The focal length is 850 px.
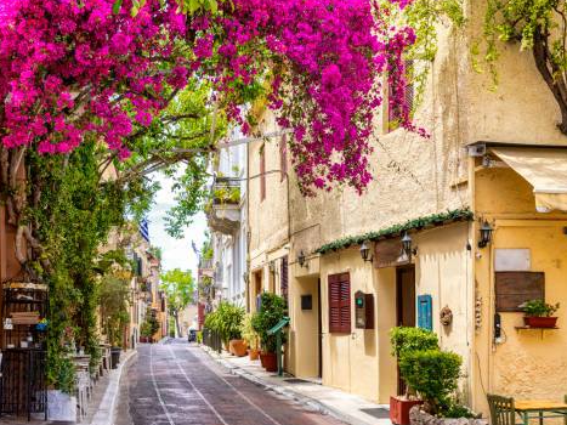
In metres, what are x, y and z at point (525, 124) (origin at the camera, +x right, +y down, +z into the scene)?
(3.46, -1.26, 12.17)

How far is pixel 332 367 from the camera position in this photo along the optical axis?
1979 cm

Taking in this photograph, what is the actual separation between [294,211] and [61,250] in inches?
468

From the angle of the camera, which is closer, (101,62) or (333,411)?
(101,62)

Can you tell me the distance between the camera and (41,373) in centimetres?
1199

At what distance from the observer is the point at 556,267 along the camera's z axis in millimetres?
11768

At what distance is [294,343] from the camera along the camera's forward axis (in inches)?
931

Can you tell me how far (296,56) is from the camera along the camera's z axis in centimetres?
1090

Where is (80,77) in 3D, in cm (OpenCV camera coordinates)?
(-220, -147, 911)

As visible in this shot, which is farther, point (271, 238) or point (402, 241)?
point (271, 238)

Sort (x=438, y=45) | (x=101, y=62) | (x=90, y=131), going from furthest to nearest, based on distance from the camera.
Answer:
(x=438, y=45), (x=90, y=131), (x=101, y=62)

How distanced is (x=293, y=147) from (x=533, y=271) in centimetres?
451

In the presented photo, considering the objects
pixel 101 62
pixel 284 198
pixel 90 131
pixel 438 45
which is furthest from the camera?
pixel 284 198

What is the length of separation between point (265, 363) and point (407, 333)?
12657 mm

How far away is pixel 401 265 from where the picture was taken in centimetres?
1561

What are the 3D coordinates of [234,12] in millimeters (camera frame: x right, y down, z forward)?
(-586, -2412, 10180)

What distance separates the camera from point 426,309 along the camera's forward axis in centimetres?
1380

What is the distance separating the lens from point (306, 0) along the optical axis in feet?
35.1

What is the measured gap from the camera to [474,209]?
11.8 m

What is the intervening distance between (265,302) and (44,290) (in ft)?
43.1

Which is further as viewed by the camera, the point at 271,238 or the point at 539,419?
the point at 271,238

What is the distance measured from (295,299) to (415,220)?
10.1 meters

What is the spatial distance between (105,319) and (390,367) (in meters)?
14.6
